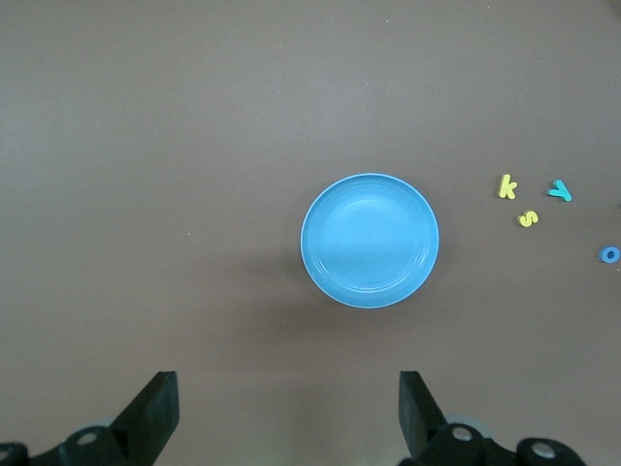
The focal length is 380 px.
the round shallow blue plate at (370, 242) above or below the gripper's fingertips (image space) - above
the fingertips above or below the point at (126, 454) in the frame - above
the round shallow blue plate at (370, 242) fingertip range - 406mm
